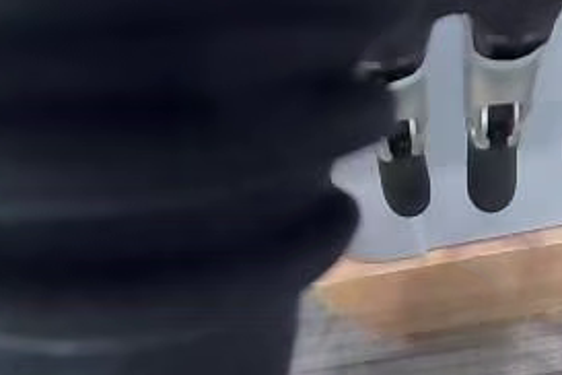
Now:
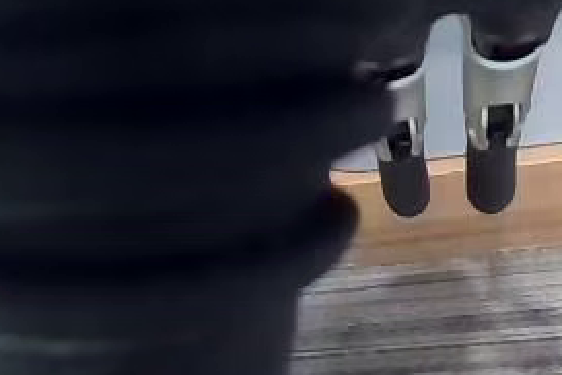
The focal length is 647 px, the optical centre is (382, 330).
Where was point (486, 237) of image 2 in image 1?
[510, 304]
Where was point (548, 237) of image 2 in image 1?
out of view
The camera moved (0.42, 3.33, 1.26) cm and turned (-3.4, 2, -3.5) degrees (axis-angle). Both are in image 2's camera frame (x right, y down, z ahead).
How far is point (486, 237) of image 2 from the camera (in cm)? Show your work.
Same point in image 1: (510, 304)
Lens distortion: small
Without the rotation = (510, 304) rotated by (3.4, -2, 3.5) degrees = (490, 273)
Shift in y = 273 - 237 = 36 px
Pixels from centre = 273 - 330 = -57 px
Depth = (focal length · move down - pixels from centre · move ahead) / shift = (647 · 3.33 - (-57) · 1.26) / 36 = (2154.51 - (-71.82)) / 36 = 2226.33 / 36 = 61.8 cm
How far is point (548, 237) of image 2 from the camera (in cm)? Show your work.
Same point in image 1: out of view, so can't triangulate
Depth by eye ≈ 62.2 cm
